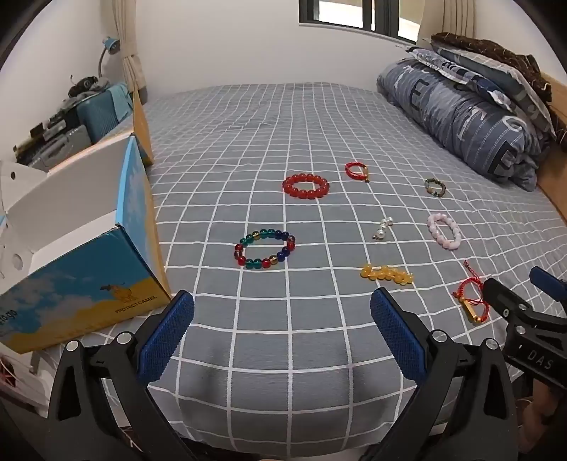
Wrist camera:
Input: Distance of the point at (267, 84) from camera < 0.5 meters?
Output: no
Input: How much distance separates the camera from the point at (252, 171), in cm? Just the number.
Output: 39.5
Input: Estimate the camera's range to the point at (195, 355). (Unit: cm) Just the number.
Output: 16.0
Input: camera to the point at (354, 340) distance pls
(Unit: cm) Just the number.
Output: 17.0
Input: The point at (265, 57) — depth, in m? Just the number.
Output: 0.908
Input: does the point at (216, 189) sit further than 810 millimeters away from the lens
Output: no
